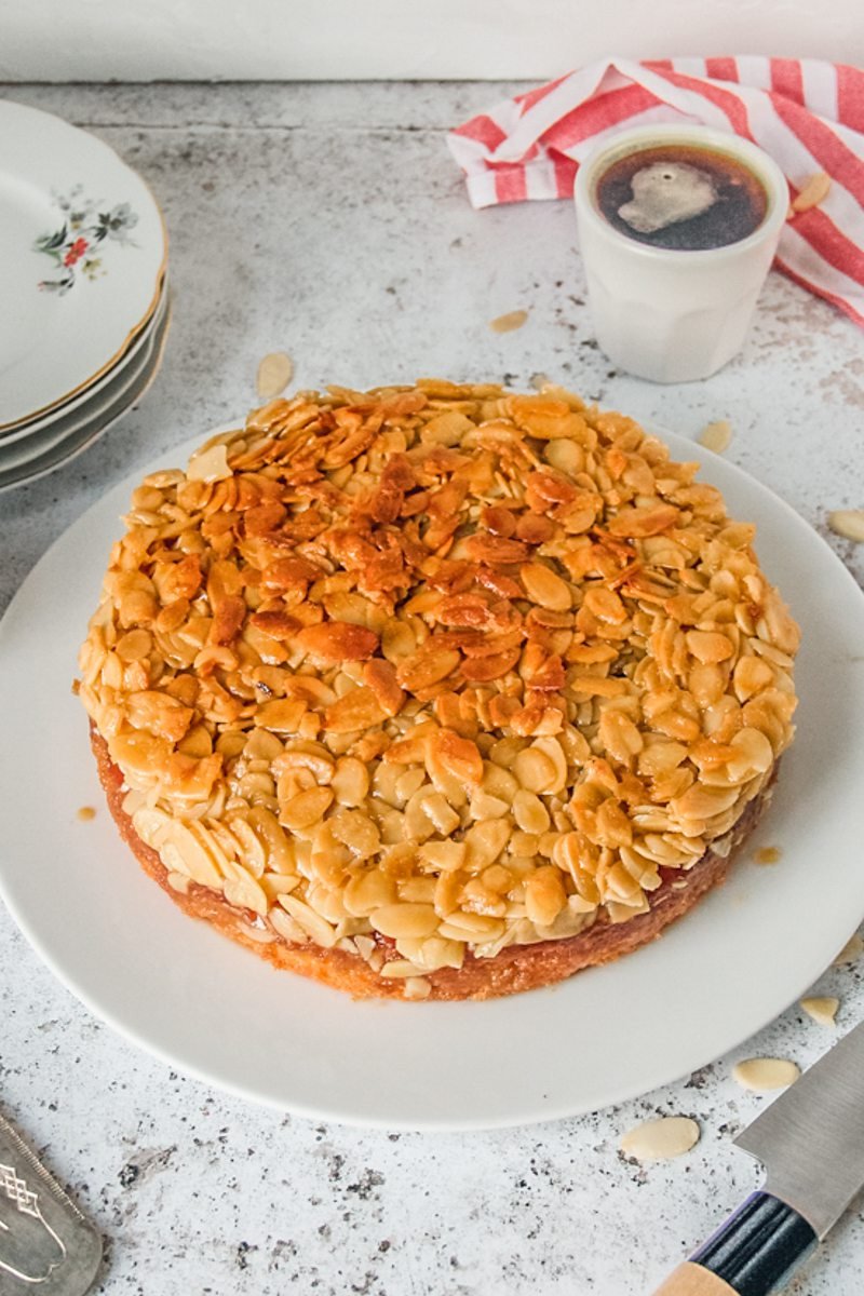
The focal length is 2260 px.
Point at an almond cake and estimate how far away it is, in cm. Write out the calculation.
Pixel: (434, 686)
Edges: (82, 675), (792, 696)
Apparent size = sqrt((792 - 82)**2 + (696 - 675)**2) = 710 px
Physical size ~ 19.9 cm
Depth = focal length * physical size / apparent size = 2260 * 19.9 / 710 = 63.3 cm
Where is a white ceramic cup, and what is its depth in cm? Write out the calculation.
Pixel: (675, 283)
Edges: (662, 381), (688, 127)
Apparent size = sqrt((688 - 662)**2 + (381 - 127)**2) = 255 px
Physical size ~ 8.8 cm
Depth = focal length * physical size / apparent size = 2260 * 8.8 / 255 = 78.0 cm
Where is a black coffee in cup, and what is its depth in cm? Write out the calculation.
Pixel: (682, 197)
Edges: (595, 190), (767, 203)
Apparent size = sqrt((767 - 595)**2 + (203 - 190)**2) = 172 px
Physical size ~ 6.0 cm
Depth = focal length * physical size / apparent size = 2260 * 6.0 / 172 = 78.8 cm
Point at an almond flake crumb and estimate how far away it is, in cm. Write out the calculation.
Pixel: (661, 1138)
Edges: (621, 1147), (699, 1130)
Apparent size = sqrt((699 - 621)**2 + (1147 - 1130)**2) = 80 px
Physical size ~ 2.2 cm
Depth = focal length * physical size / apparent size = 2260 * 2.2 / 80 = 62.1 cm
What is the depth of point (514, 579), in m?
0.65
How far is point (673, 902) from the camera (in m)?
0.63
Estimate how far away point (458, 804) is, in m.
0.61
